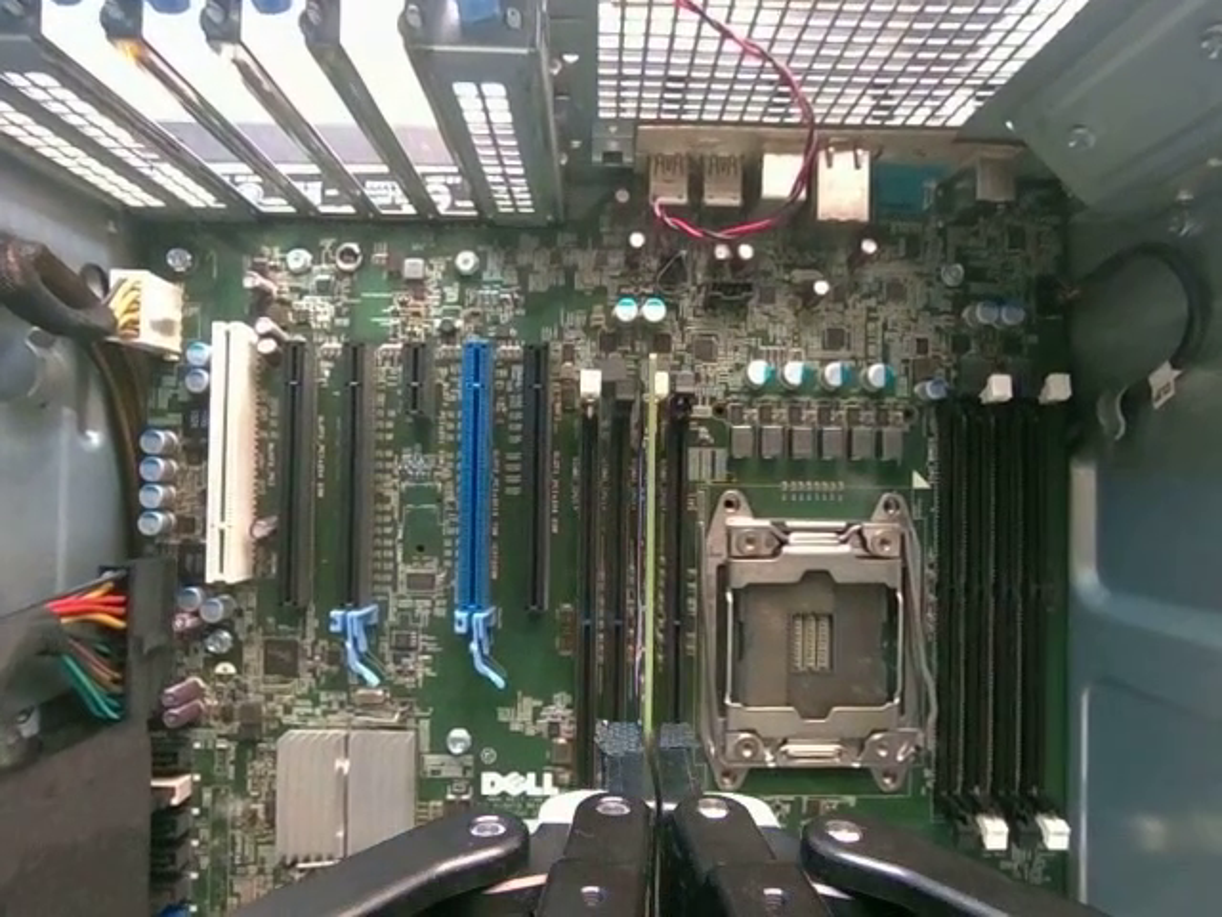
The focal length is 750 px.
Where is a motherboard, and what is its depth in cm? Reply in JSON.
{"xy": [527, 491], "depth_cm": 25.4}
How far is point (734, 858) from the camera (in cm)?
8.4
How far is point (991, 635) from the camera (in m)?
0.259
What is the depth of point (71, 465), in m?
0.233
